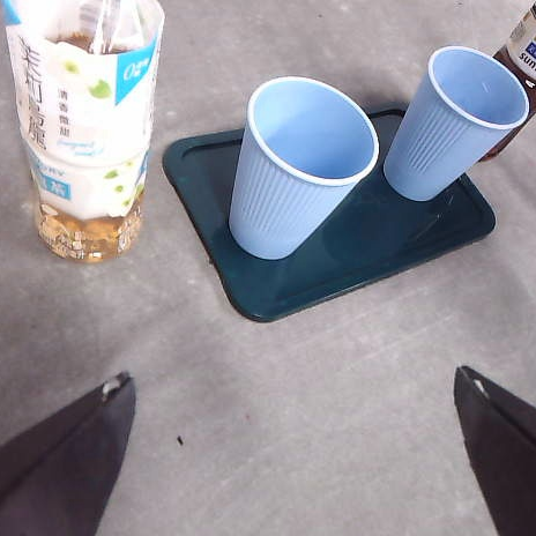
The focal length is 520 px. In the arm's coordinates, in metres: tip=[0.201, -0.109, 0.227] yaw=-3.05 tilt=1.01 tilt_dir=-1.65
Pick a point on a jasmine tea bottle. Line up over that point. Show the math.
Jasmine tea bottle: at (86, 110)
Spot straight below the gripper: (197, 531)
Offset right in the picture ≈ -0.081 m
Offset up in the picture ≈ 0.140 m
Picture right, in the arm's axes = (cos(yaw), sin(yaw)) = (cos(-3.05), sin(-3.05)) = (-0.996, -0.091)
Picture up, in the arm's axes = (-sin(yaw), cos(yaw)) = (0.091, -0.996)
Move = offset right × picture right + offset up × picture up = -0.081 × (-0.996, -0.091) + 0.140 × (0.091, -0.996) = (0.093, -0.132) m
New position = tip + move = (0.201, -0.109) + (0.093, -0.132) = (0.294, -0.241) m
Length of the move = √(0.093² + (-0.132)²) = 0.161 m
Lined up before moving (within 0.02 m)? 0.161 ≥ 0.02, so no
